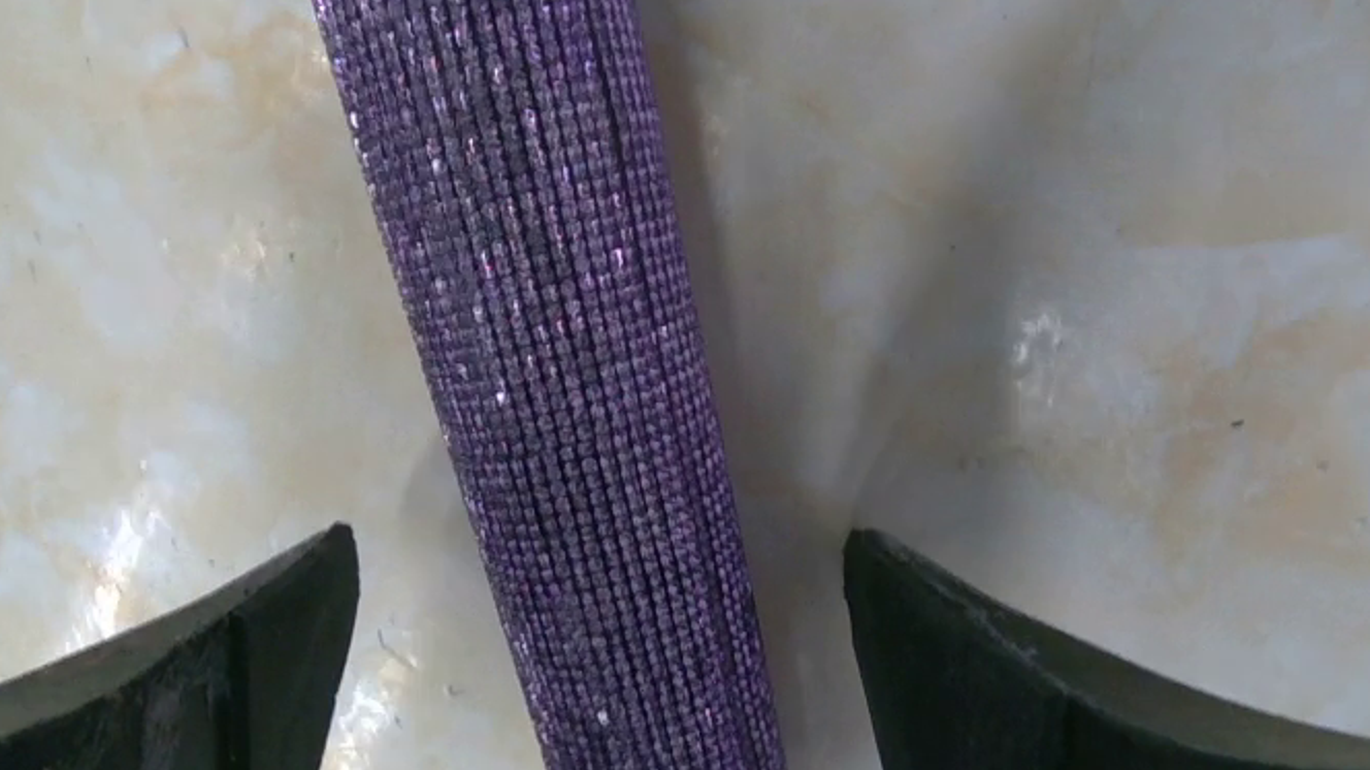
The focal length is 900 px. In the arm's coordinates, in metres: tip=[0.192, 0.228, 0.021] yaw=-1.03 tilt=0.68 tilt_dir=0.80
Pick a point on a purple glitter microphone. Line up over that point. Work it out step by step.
Purple glitter microphone: pixel (475, 15)
Going straight down, the gripper lands at: (602, 548)
Offset right in the image ≈ -0.008 m
Offset up in the image ≈ 0.076 m
Image right, in the arm's axes = (cos(yaw), sin(yaw)) = (cos(-1.03), sin(-1.03)) = (0.515, -0.857)
Image up, in the arm's axes = (-sin(yaw), cos(yaw)) = (0.857, 0.515)
Move = offset right × image right + offset up × image up = -0.008 × (0.515, -0.857) + 0.076 × (0.857, 0.515) = (0.061, 0.046) m
Target = tip + move = (0.192, 0.228) + (0.061, 0.046) = (0.253, 0.274) m
Length of the move = √(0.061² + 0.046²) = 0.076 m
Lined up to begin with (within 0.02 m)? 0.076 ≥ 0.02, so no
